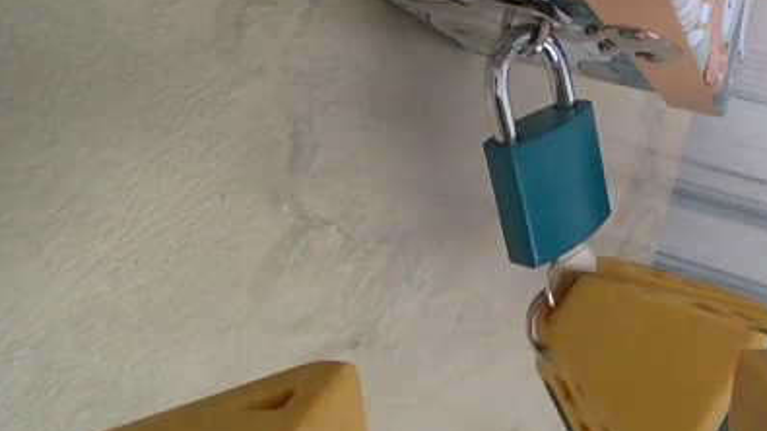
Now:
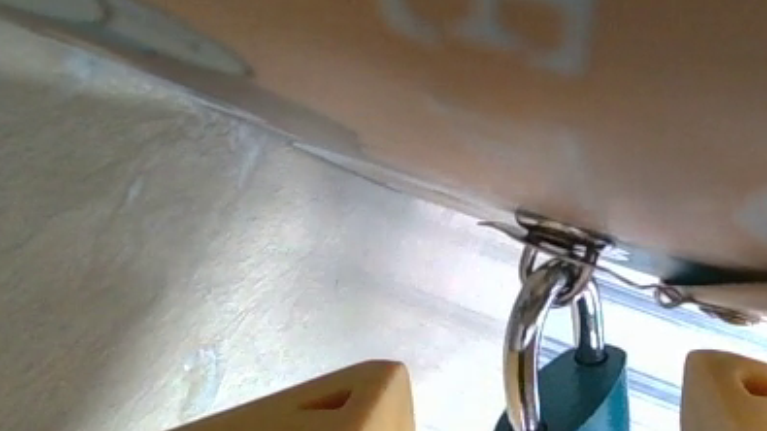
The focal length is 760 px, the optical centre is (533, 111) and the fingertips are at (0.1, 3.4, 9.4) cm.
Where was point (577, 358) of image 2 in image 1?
[555, 106]
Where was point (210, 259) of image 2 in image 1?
[295, 53]
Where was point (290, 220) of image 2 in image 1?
[356, 41]
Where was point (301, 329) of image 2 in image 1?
[379, 134]
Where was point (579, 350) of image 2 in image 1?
[557, 102]
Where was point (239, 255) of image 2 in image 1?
[318, 56]
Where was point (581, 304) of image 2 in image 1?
[547, 56]
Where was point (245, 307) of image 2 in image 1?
[326, 100]
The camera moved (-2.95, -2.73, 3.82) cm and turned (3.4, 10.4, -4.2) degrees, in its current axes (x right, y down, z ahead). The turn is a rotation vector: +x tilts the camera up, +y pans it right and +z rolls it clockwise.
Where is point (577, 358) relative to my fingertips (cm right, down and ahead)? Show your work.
In image 1: (555, 106)
Lens distortion: small
Corrected for the turn = (555, 106) rotated by (-3.4, -10.4, 4.2) degrees = (415, 148)
Disparity in y = 148 - 358 = -210 px
Pixels from centre = 148 - 111 = 37 px
Depth = (focal length * move down - pixels from centre * move ahead) / disparity = (760 * (-2.73) - 37 * 3.82) / (-210) = (-2074.8 - 141.34) / (-210) = -2216.14 / (-210) = 10.6 cm
Right of the camera = (x - centre x) * depth / focal length = (577 - 533) * 10.6 / 760 = 0.6 cm
Down from the camera = (y - centre y) * depth / focal length = (358 - 111) * 10.6 / 760 = 3.4 cm
Offset = (right, down, depth) - fingertips = (0.6, 3.4, 10.6) - (0.1, 3.4, 9.4) = (0.5, 0.0, 1.2) cm
Would closing now pinch that exact spot? maybe
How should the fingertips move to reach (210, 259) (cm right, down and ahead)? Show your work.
In image 1: (295, 53)
Lens distortion: small
Corrected for the turn = (295, 53) rotated by (-3.4, -10.4, 4.2) degrees = (138, 72)
Disparity in y = 72 - 259 = -187 px
Pixels from centre = 72 - 111 = -39 px
Depth = (focal length * move down - pixels from centre * move ahead) / disparity = (760 * (-2.73) - (-39) * 3.82) / (-187) = (-2074.8 - (-148.98)) / (-187) = -1925.82 / (-187) = 10.3 cm
Right of the camera = (x - centre x) * depth / focal length = (210 - 533) * 10.3 / 760 = -4.4 cm
Down from the camera = (y - centre y) * depth / focal length = (259 - 111) * 10.3 / 760 = 2.0 cm
Offset = (right, down, depth) - fingertips = (-4.4, 2.0, 10.3) - (0.1, 3.4, 9.4) = (-4.5, -1.4, 0.9) cm
Would closing now pinch that exact spot? maybe
